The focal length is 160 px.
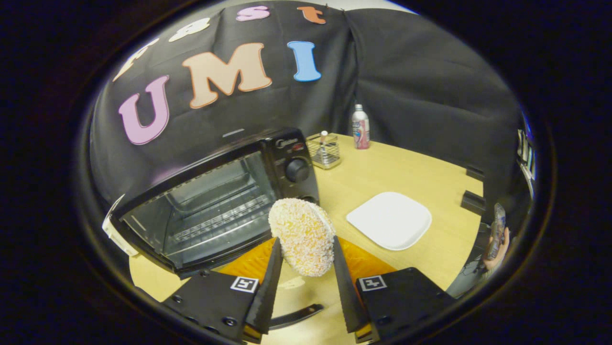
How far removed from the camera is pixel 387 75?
1.943 ft

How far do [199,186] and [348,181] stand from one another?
0.380 m

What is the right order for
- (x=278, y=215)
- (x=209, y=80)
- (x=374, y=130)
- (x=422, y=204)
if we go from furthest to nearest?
(x=374, y=130) → (x=209, y=80) → (x=422, y=204) → (x=278, y=215)

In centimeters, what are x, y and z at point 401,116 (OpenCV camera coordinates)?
(50.9, -39.4, 68.5)

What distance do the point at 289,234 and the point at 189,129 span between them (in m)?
0.607

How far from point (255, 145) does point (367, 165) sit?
37.5 cm

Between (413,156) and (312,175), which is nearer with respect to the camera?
(312,175)

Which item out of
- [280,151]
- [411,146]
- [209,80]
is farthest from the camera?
[411,146]

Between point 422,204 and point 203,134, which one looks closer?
point 422,204

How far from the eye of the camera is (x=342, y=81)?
2.382 feet

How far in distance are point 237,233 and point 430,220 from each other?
35.0cm

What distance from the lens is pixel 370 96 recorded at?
0.752 metres

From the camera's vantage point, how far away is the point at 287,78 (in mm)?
564

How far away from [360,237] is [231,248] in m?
0.214

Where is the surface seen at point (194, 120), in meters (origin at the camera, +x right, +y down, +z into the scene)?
(-0.438, -0.255, 0.438)

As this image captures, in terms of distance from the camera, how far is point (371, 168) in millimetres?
435

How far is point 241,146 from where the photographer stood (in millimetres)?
161

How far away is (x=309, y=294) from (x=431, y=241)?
0.709ft

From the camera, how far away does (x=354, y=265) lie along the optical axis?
0.083m

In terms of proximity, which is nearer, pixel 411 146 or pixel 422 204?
pixel 422 204

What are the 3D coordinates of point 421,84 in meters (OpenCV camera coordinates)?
(0.566, -0.547, 0.480)

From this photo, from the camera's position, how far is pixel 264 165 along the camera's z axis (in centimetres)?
19.2

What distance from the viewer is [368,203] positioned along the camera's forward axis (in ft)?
0.961
